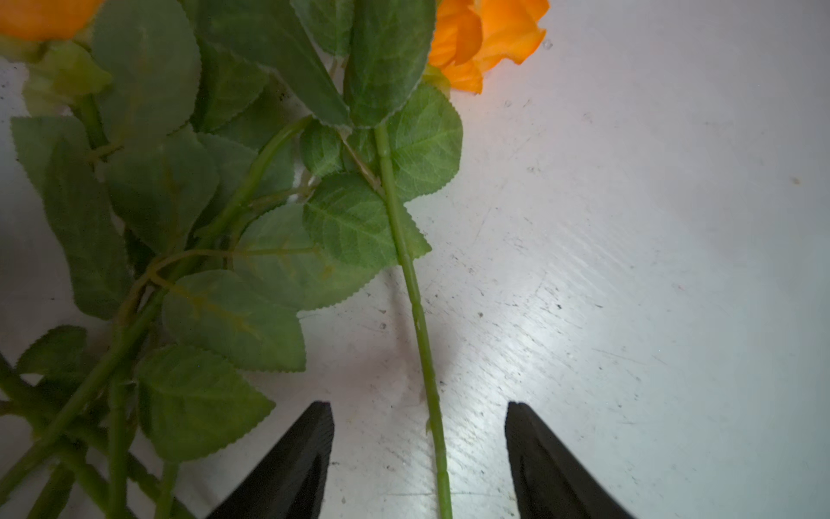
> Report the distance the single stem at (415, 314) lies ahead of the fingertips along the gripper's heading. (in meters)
That'd be 0.040 metres.
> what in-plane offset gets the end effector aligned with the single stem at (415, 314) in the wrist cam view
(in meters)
Move 0.000 metres to the left and 0.009 metres up to align with the single stem at (415, 314).
